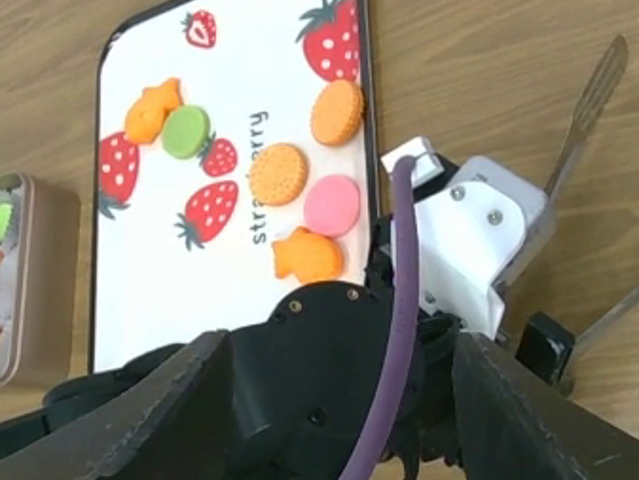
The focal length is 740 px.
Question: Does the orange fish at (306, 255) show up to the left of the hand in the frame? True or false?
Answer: true

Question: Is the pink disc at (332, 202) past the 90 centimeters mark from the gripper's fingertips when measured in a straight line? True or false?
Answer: false

